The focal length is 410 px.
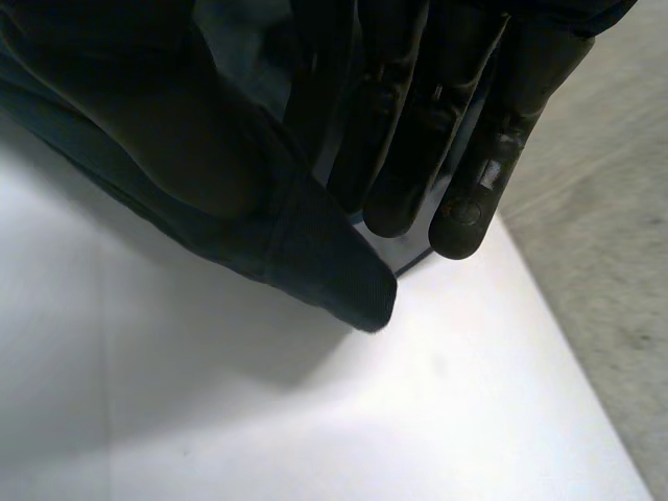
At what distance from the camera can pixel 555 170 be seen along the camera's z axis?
558 millimetres

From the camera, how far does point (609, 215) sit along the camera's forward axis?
50.8cm

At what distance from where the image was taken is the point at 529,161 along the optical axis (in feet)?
1.914

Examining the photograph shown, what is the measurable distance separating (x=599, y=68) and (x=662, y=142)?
13.1 centimetres

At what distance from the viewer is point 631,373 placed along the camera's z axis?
47.1cm

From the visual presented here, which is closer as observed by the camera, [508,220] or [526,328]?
[526,328]

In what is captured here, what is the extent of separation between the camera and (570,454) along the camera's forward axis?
374 millimetres

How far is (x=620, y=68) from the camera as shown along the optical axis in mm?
522

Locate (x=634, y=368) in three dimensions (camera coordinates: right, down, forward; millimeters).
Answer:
(351, 141, 470)

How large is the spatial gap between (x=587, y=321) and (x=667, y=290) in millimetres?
89

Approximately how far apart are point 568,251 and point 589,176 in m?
0.100

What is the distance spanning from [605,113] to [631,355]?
30.4 cm

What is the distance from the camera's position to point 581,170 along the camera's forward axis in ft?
1.758

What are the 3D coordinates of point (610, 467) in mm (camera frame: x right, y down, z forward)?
(290, 228, 422)

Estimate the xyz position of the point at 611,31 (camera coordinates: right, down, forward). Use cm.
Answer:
(36.8, -28.2, 53.4)

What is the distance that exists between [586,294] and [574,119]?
23.5 centimetres

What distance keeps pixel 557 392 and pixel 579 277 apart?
0.170 m

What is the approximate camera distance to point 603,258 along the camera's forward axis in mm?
506

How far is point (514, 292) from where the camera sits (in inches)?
18.85
